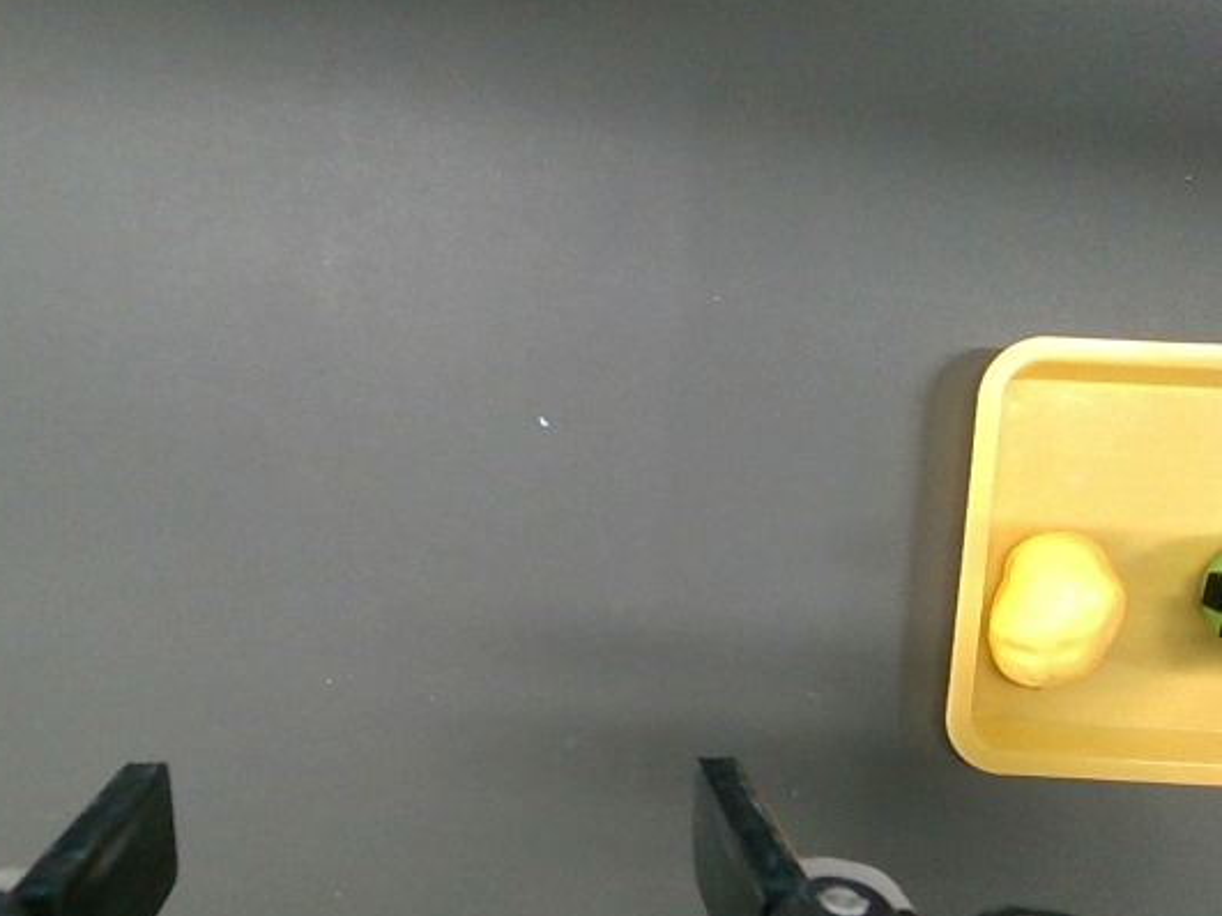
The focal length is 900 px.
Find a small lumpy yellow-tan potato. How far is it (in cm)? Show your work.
Location: (1062, 597)
Edges: (1031, 687), (1081, 536)
Size in the image = sqrt((1081 - 1031)**2 + (687 - 536)**2) = 159 px
Actual size ~ 9.3 cm
Distance from the camera = focal length * actual size / size in the image = 900 * 9.3 / 159 = 52.6 cm
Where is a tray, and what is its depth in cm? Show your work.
Location: (1096, 443)
Edges: (1082, 777), (1103, 341)
Size in the image = sqrt((1103 - 1082)**2 + (777 - 341)**2) = 437 px
Actual size ~ 26.4 cm
Distance from the camera = focal length * actual size / size in the image = 900 * 26.4 / 437 = 54.4 cm
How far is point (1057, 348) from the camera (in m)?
0.51
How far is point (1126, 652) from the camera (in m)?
0.55
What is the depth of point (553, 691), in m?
0.57
